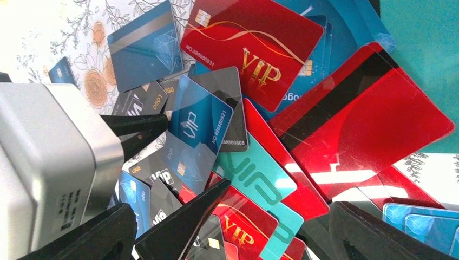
**Is the blue card @ (144, 47) to be moved right or left in the image to line up with the gripper, which stays still?**
Right

**Toward the blue card @ (144, 47): must the teal VIP card @ (249, 167) shift left or right in the frame?**
Left

**Versus the blue card @ (144, 47), is the red VIP card @ (241, 34) further right or further left in the image?**
Right

**Which way does the teal VIP card @ (249, 167) have to go in the picture to reach the blue card @ (144, 47)? Up or down?**
Up

**For the gripper to move toward the red VIP card @ (241, 34), is the correct image-space direction up or down?**
Up

